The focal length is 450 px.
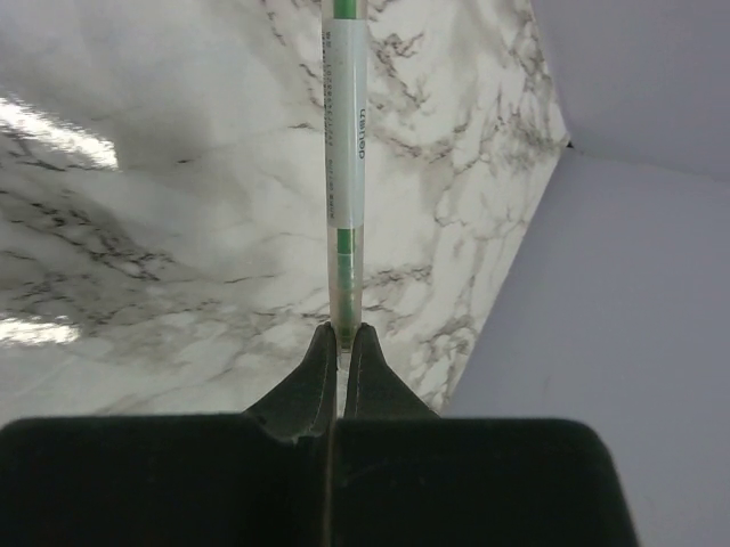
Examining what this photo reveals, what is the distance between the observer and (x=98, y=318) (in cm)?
14.5

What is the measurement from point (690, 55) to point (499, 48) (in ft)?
0.421

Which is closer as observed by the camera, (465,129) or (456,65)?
(456,65)

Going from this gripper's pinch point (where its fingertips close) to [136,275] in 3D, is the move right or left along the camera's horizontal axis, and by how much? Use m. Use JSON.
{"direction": "left", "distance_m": 0.072}

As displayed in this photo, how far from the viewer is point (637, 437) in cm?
43.5

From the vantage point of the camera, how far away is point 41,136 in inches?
4.54

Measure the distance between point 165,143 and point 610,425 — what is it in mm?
476

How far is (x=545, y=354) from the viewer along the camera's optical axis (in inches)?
19.26

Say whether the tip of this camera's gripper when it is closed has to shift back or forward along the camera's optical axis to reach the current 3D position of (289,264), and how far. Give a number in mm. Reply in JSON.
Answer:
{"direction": "forward", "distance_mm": 57}

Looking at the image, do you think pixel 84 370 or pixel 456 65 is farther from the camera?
pixel 456 65

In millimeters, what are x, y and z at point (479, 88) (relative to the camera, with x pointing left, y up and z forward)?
(-71, 119, 283)

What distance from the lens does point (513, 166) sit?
37.3 centimetres

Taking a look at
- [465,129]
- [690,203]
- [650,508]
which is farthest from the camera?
[690,203]

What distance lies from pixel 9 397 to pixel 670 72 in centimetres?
41.2

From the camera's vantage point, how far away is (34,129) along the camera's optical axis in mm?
114

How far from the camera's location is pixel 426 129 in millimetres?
252

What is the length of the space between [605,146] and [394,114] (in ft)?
1.130

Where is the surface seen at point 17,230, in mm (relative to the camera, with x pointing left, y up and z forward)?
(94, 12, 119)

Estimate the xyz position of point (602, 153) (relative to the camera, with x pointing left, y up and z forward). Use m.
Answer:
(-0.257, 0.134, 0.486)

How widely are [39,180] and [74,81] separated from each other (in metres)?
0.028

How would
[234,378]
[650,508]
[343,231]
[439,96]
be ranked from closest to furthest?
[343,231] < [234,378] < [439,96] < [650,508]

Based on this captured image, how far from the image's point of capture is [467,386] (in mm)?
521

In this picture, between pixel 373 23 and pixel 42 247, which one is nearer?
pixel 42 247

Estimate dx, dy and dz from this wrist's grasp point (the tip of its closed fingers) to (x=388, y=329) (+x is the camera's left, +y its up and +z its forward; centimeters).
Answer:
(-2.0, -1.7, 15.8)

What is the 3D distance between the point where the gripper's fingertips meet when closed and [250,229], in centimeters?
6.5

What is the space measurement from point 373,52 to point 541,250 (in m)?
0.378

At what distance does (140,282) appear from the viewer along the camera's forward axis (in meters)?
0.152
